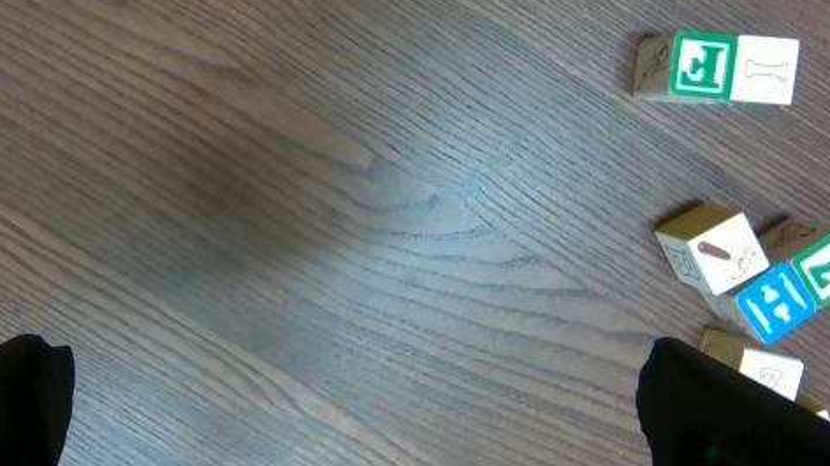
### Say the depth of the letter cube at 709,240. Measure in mm.
270

### How about the letter cube at 709,240, does it exceed 20 mm across? (yes/no)
yes

